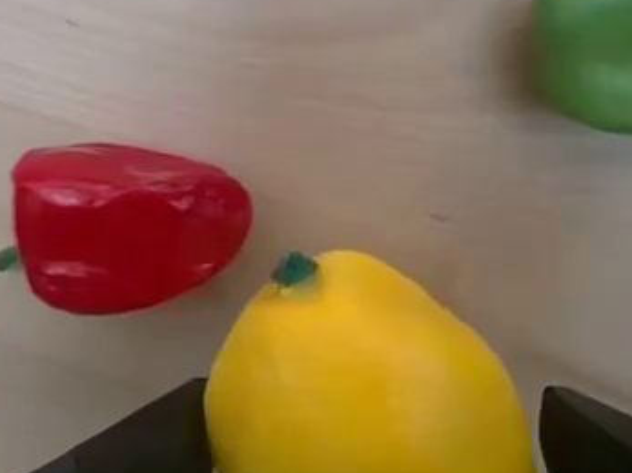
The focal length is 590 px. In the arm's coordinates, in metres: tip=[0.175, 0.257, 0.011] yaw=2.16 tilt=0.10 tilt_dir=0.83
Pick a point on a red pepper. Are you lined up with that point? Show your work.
Red pepper: at (119, 224)
Spot straight below the gripper: (388, 402)
Offset right in the image ≈ -0.042 m
Offset up in the image ≈ 0.036 m
Image right, in the arm's axes = (cos(yaw), sin(yaw)) = (cos(2.16), sin(2.16)) = (-0.556, 0.831)
Image up, in the arm's axes = (-sin(yaw), cos(yaw)) = (-0.831, -0.556)
Move = offset right × image right + offset up × image up = -0.042 × (-0.556, 0.831) + 0.036 × (-0.831, -0.556) = (-0.007, -0.055) m
Target = tip + move = (0.175, 0.257) + (-0.007, -0.055) = (0.168, 0.202) m
Distance to move = √((-0.007)² + (-0.055)²) = 0.055 m
Lined up (within 0.02 m)? 0.055 ≥ 0.02, so no
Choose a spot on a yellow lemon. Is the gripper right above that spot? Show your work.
Yellow lemon: at (365, 464)
Spot straight below the gripper: (388, 402)
Offset right in the image ≈ -0.007 m
Offset up in the image ≈ 0.013 m (measured in the arm's xy plane; from this camera angle, the point appears below the landing spot)
Image right, in the arm's axes = (cos(yaw), sin(yaw)) = (cos(2.16), sin(2.16)) = (-0.556, 0.831)
Image up, in the arm's axes = (-sin(yaw), cos(yaw)) = (-0.831, -0.556)
Move = offset right × image right + offset up × image up = -0.007 × (-0.556, 0.831) + 0.013 × (-0.831, -0.556) = (-0.007, -0.013) m
Target = tip + move = (0.175, 0.257) + (-0.007, -0.013) = (0.168, 0.244) m
Distance to move = √((-0.007)² + (-0.013)²) = 0.015 m
Lined up (within 0.02 m)? 0.015 < 0.02, so yes
